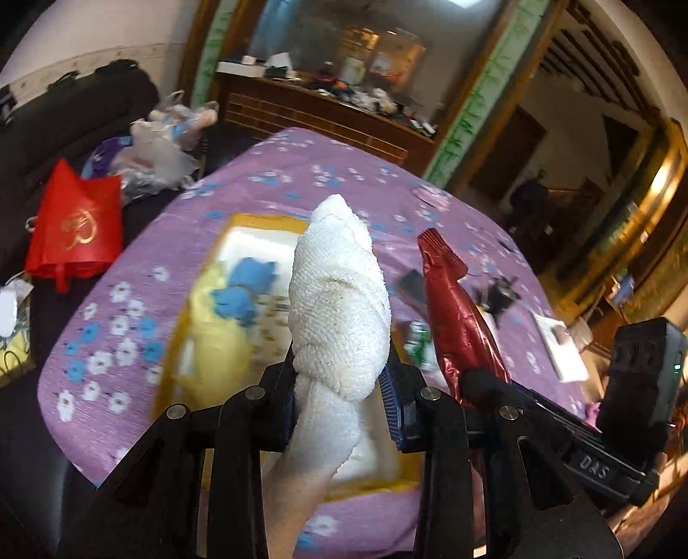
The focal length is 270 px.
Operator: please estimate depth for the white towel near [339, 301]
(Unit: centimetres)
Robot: 9.0 centimetres
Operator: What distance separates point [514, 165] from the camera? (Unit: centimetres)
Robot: 352.6 centimetres
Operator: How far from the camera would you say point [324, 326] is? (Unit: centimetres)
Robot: 8.6 centimetres
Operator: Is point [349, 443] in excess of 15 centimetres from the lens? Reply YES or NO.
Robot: NO
